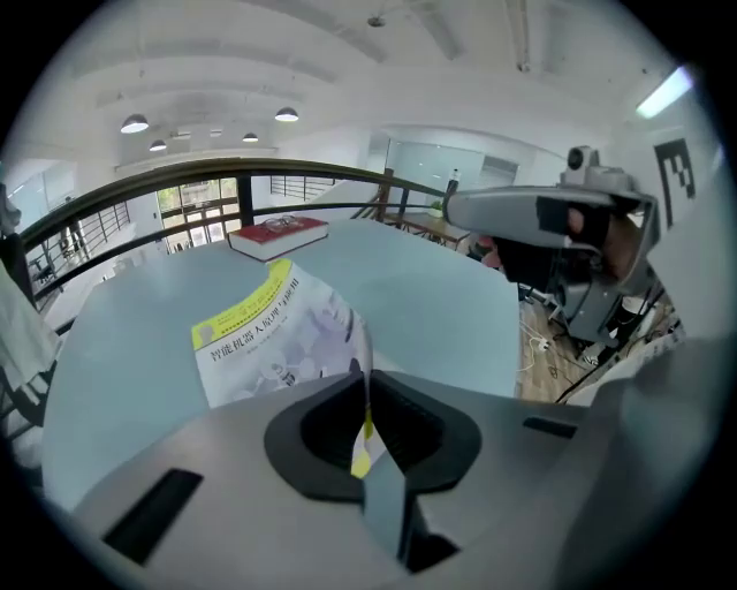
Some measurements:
the spot at pixel (492, 372) distance from viewpoint (centimeters): 21.1
3D distance between the spot at pixel (506, 229) and the spot at pixel (285, 164) (centimeters): 85.7
camera range to the spot at pixel (506, 229) (centimeters): 8.4
dist the spot at pixel (349, 148) to the spot at pixel (492, 372) (centimeters): 506.4
